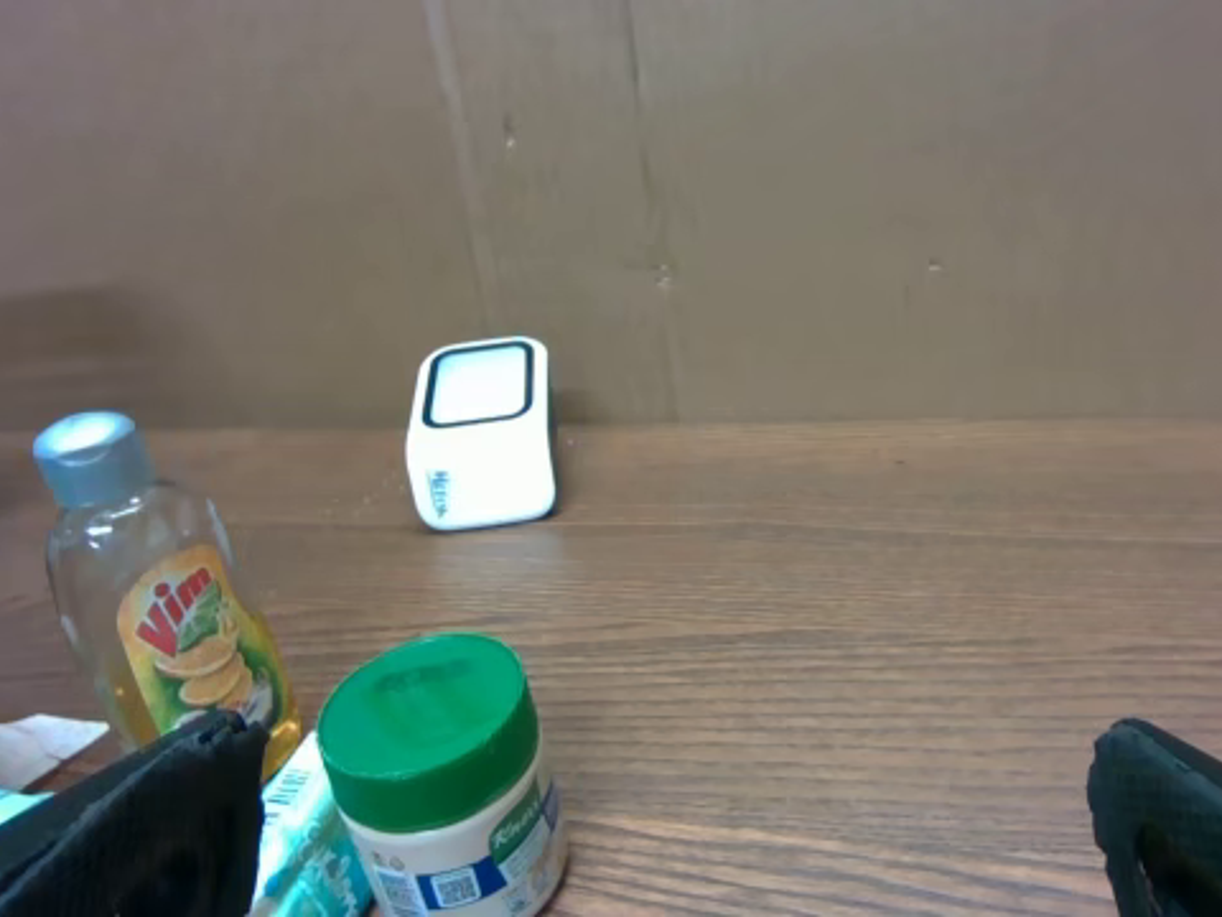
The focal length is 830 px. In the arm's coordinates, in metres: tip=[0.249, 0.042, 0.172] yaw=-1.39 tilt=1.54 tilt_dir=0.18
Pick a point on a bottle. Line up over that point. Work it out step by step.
Bottle: pixel (171, 638)
Spot straight below the gripper: below the picture
Gap right in the picture ~ -0.210 m
Gap up in the picture ~ 0.176 m
Picture right, in the arm's axes = (cos(yaw), sin(yaw)) = (cos(-1.39), sin(-1.39)) = (0.180, -0.984)
Picture up, in the arm's axes = (-sin(yaw), cos(yaw)) = (0.984, 0.180)
Move = gap right * picture right + gap up * picture up = -0.210 * (0.180, -0.984) + 0.176 * (0.984, 0.180) = (0.135, 0.238) m
Target = tip + move = (0.249, 0.042) + (0.135, 0.238) = (0.384, 0.280) m
Distance to move = sqrt(0.135**2 + 0.238**2) = 0.274 m
Lined up before moving (within 0.02 m)? 0.274 >= 0.02, so no
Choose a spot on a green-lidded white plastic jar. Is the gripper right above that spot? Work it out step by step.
Green-lidded white plastic jar: pixel (431, 729)
Spot straight below the gripper: below the picture
Gap right in the picture ~ -0.092 m
Gap up in the picture ~ 0.119 m
Picture right, in the arm's axes = (cos(yaw), sin(yaw)) = (cos(-1.39), sin(-1.39)) = (0.180, -0.984)
Picture up, in the arm's axes = (-sin(yaw), cos(yaw)) = (0.984, 0.180)
Move = gap right * picture right + gap up * picture up = -0.092 * (0.180, -0.984) + 0.119 * (0.984, 0.180) = (0.101, 0.112) m
Target = tip + move = (0.249, 0.042) + (0.101, 0.112) = (0.350, 0.154) m
Distance to move = sqrt(0.101**2 + 0.112**2) = 0.151 m
Lined up (within 0.02 m)? 0.151 >= 0.02, so no
